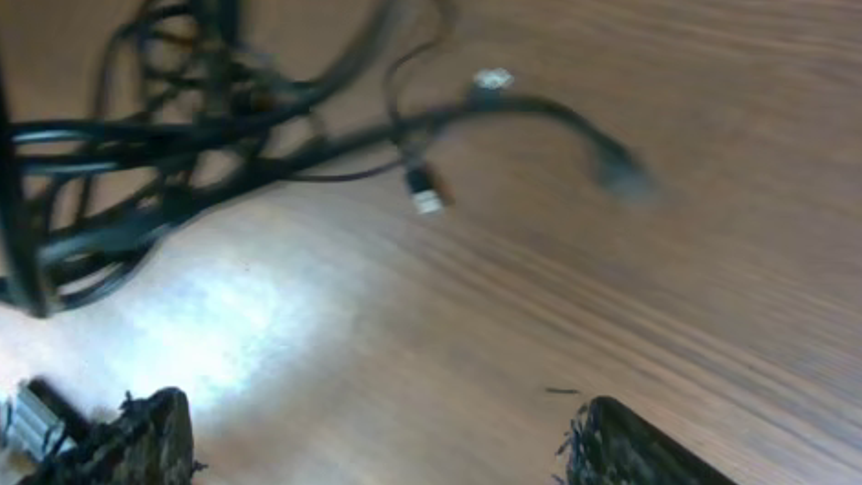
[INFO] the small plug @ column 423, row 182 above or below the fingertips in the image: above
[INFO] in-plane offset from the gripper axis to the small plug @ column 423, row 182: right by 2 cm, down by 8 cm
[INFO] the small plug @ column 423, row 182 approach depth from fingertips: 30 cm
